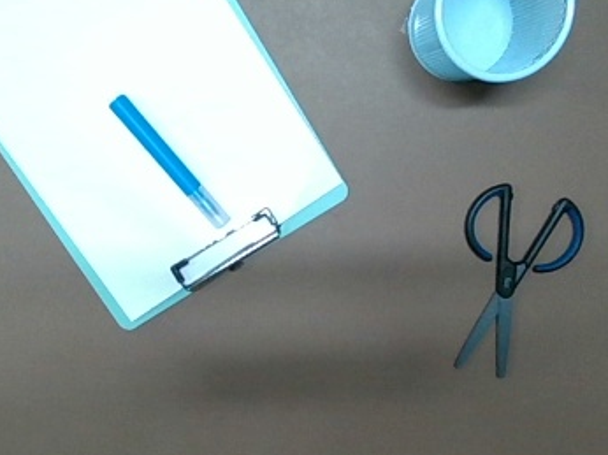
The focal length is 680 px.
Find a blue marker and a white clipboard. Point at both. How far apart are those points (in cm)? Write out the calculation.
Blue marker: at (127, 113), depth: about 52.5 cm
White clipboard: at (97, 2), depth: about 51.9 cm
Offset in the image plane: about 8.7 cm
Depth offset = 52.5 - 51.9 = 0.6 cm
Total distance = sqrt(offset in the image plane^2 + depth offset^2) = sqrt(8.7^2 + 0.6^2) = 8.7 cm
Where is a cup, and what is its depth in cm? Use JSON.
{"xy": [491, 20], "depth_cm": 51.1}
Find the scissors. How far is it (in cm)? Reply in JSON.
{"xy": [510, 271], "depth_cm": 56.3}
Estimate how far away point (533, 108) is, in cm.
53.7
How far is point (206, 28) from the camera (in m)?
0.523
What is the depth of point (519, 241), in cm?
56.0
